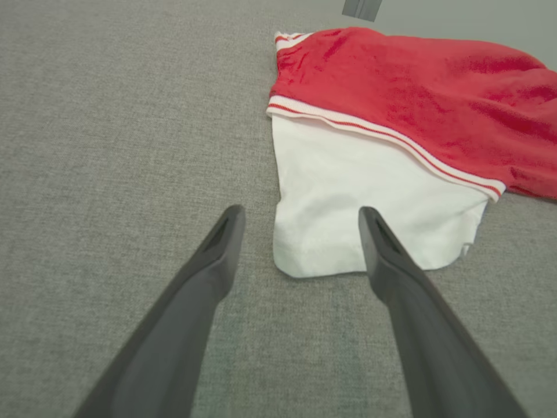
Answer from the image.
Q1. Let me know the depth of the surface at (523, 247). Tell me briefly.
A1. 0.165 m, roughly.

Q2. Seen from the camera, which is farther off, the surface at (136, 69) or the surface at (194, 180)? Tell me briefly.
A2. The surface at (136, 69) is further away.

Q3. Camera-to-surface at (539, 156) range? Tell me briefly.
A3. Looks like 0.192 m.

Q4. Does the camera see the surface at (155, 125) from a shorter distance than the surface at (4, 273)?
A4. No.

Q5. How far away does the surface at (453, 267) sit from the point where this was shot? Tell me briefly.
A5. Roughly 0.152 m.

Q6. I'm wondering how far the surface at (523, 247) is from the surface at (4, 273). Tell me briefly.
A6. 0.271 m or so.

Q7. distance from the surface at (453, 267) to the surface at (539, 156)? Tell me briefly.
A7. They're about 0.124 m apart.

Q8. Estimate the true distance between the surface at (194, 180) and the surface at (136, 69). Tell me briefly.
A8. Best guess: 0.109 m.

